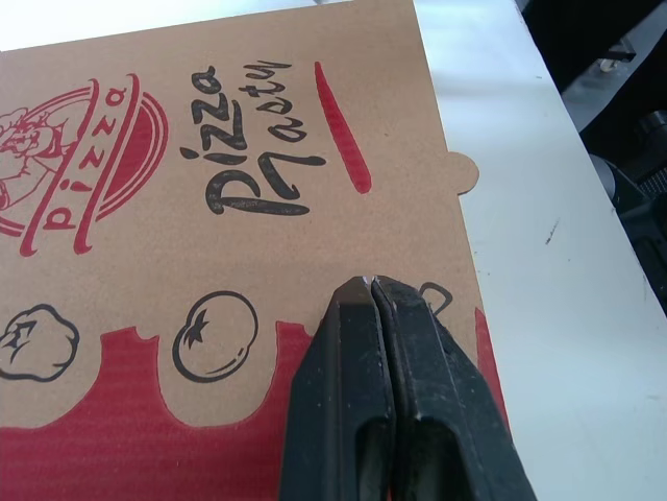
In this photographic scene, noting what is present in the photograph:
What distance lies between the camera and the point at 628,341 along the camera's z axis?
189mm

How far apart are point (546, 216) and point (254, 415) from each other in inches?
7.69

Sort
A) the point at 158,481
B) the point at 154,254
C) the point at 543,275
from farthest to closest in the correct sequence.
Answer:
the point at 543,275 > the point at 154,254 > the point at 158,481

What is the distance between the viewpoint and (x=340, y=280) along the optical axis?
0.351ft

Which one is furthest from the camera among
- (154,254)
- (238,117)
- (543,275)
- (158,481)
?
(543,275)

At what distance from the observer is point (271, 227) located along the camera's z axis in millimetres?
117

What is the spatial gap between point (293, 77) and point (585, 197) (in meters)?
0.183

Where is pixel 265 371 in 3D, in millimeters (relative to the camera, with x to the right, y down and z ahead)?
(-17, 28, 97)

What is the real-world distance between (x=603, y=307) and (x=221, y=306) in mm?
185

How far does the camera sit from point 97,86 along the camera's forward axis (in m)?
0.157

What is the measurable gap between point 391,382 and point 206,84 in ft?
0.444

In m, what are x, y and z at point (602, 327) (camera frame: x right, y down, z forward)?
(0.126, 0.036, 0.191)

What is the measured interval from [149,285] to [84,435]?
0.038 m

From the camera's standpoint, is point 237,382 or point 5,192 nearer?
point 237,382

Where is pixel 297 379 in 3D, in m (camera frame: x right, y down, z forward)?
(-0.006, 0.021, 0.066)

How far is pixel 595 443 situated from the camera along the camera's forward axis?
0.163m

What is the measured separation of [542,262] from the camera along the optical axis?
206mm

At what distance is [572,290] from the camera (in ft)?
0.655

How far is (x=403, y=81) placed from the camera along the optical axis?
0.152 metres

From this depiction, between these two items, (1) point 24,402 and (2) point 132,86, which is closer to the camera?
(1) point 24,402

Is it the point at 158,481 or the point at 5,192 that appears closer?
the point at 158,481

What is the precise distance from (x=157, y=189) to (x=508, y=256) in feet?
0.537

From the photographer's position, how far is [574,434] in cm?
16.3
